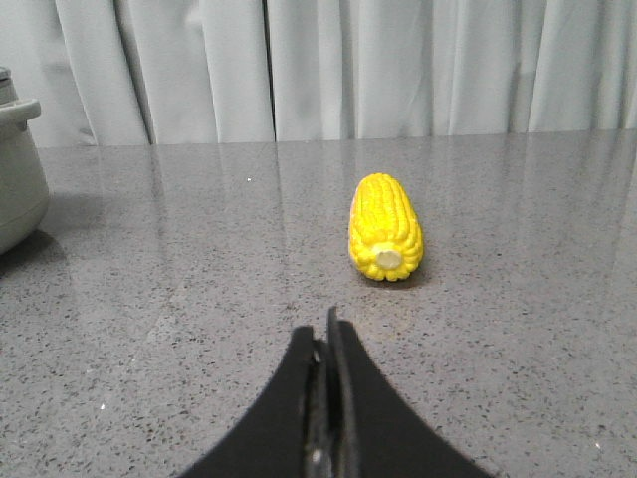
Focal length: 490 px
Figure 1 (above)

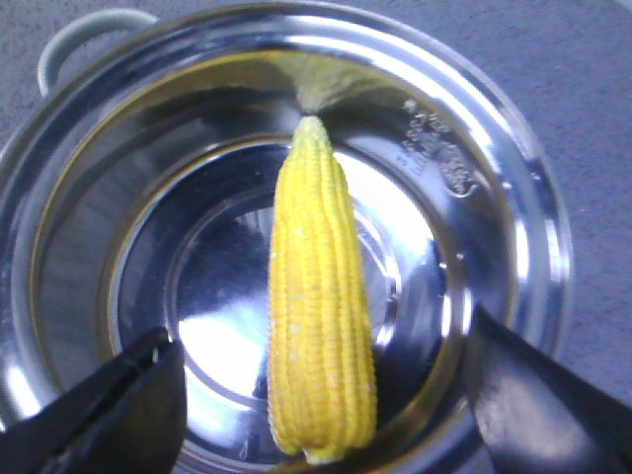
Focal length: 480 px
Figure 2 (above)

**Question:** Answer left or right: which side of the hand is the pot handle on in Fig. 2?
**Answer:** left

